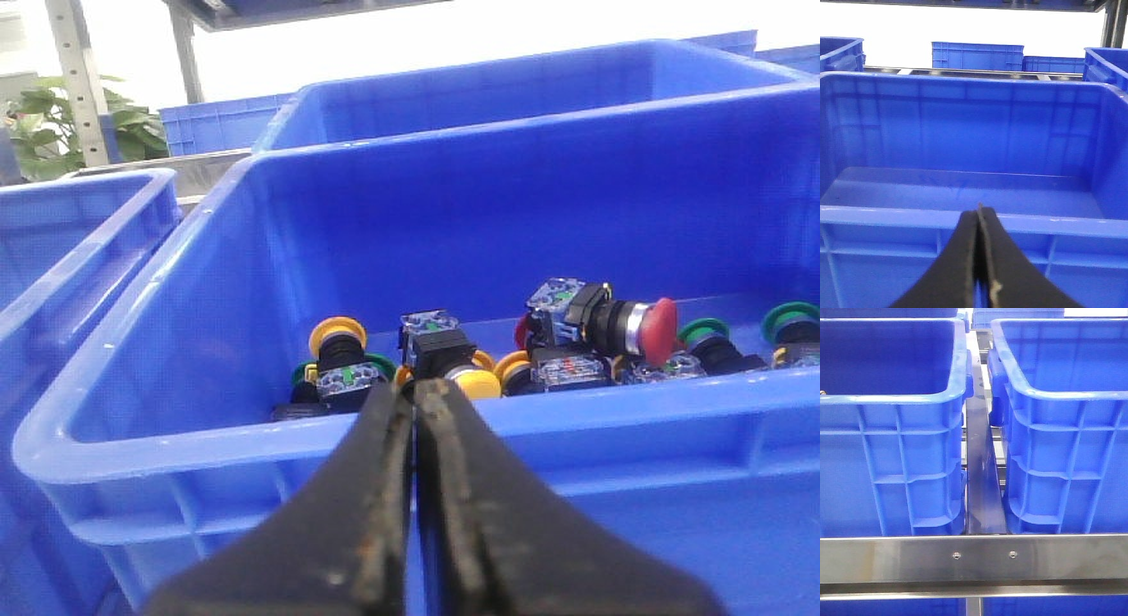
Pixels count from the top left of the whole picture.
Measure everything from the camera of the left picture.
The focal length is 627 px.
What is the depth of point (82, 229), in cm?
47.0
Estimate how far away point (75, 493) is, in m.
0.180
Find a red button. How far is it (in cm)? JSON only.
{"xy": [656, 329], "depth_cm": 34.3}
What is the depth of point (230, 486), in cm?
18.2
